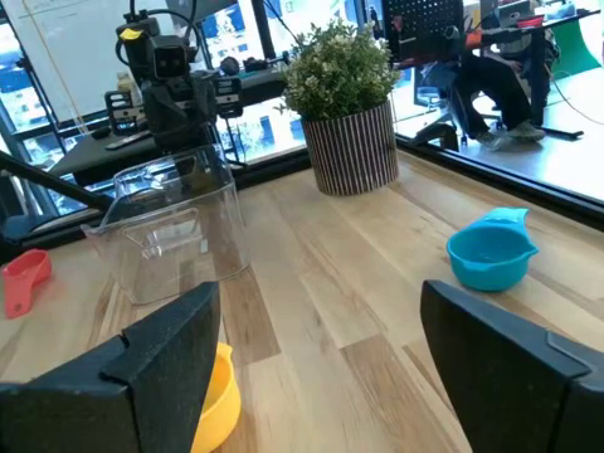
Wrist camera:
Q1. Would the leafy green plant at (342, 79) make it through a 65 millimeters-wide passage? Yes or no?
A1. No

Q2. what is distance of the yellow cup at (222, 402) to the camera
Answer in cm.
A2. It's roughly 26.5 centimeters from the lens.

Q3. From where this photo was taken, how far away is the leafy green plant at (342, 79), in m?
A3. 0.524 meters, roughly.

